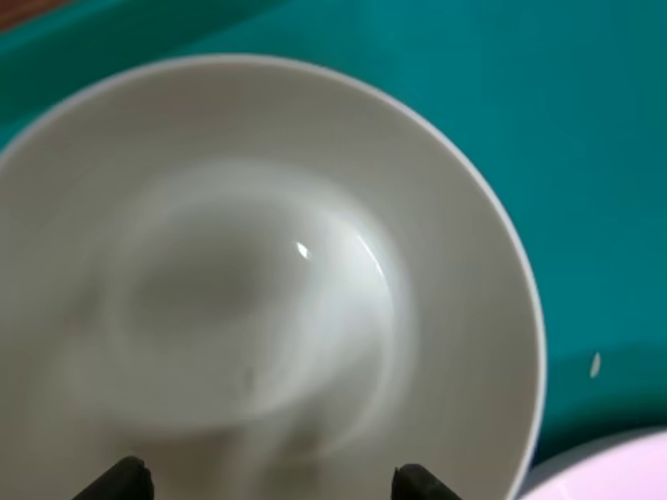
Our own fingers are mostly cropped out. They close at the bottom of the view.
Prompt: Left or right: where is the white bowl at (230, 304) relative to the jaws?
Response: left

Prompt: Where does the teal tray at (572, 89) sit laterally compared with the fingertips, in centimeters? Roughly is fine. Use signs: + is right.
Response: 8

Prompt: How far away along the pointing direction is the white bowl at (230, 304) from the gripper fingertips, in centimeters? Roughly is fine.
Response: 6

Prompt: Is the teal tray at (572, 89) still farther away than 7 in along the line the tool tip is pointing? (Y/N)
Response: N.

